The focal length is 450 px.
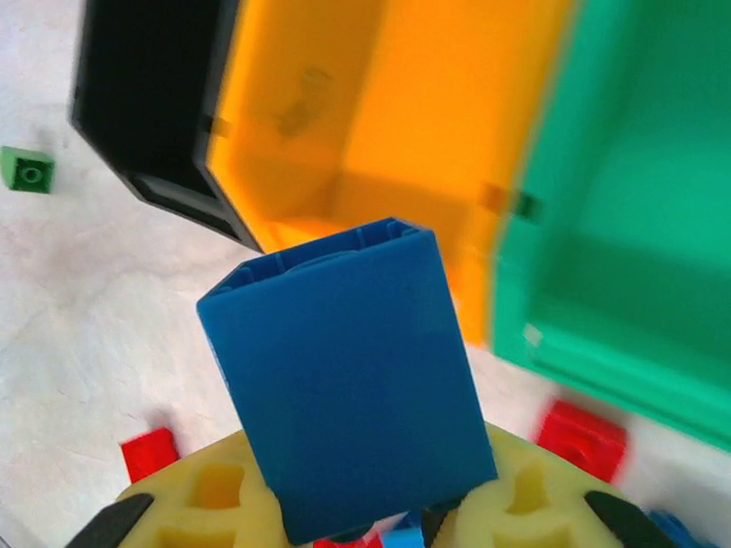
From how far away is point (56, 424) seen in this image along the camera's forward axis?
0.43 m

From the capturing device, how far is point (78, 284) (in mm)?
396

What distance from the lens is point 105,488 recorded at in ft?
1.27

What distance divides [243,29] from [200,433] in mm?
264

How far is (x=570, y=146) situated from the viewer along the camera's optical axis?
0.12 meters

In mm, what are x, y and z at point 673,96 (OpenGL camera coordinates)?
(116, 66, -164)

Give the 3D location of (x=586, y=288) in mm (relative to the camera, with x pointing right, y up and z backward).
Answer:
(92, -5, -181)

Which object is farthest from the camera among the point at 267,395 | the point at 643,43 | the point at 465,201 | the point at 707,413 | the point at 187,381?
the point at 187,381

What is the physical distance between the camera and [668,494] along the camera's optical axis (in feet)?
0.57

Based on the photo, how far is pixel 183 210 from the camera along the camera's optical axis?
0.861ft

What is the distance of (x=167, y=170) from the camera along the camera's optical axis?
0.907ft

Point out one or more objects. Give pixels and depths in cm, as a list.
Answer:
- orange bin (343, 103): 22.3 cm
- blue lego (348, 377): 6.3 cm

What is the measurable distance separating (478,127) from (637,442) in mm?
148

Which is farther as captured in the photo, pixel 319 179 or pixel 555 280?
pixel 319 179

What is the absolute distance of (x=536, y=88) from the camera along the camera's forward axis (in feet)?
0.39

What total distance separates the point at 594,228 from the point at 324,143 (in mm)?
128

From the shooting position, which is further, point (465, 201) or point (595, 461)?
point (465, 201)

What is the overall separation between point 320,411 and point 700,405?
13.0cm
